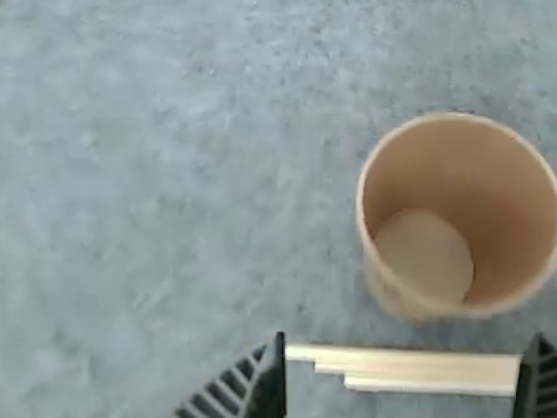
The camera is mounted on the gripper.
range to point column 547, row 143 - 29.9 centimeters
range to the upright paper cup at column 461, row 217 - 27.8 centimeters
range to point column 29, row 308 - 29.6 centimeters
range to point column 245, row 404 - 10.4 centimeters
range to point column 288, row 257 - 29.2 centimeters
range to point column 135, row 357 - 28.6 centimeters
